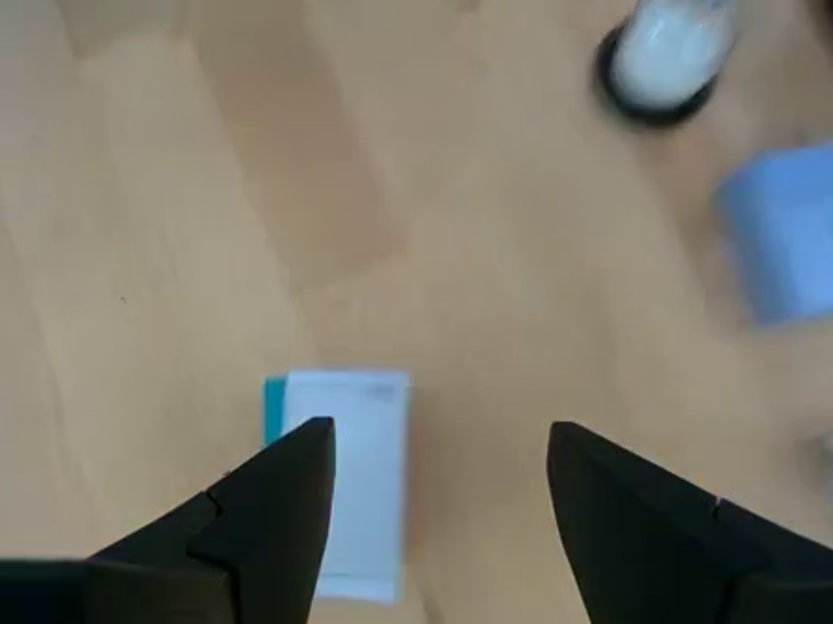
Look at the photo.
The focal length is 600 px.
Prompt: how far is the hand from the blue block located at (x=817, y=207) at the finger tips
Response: 17.3cm

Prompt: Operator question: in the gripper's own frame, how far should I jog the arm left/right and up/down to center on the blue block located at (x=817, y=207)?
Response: 13.4cm right / 2.9cm up

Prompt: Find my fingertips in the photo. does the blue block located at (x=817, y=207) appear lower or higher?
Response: higher

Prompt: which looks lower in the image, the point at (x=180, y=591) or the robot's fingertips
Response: the point at (x=180, y=591)

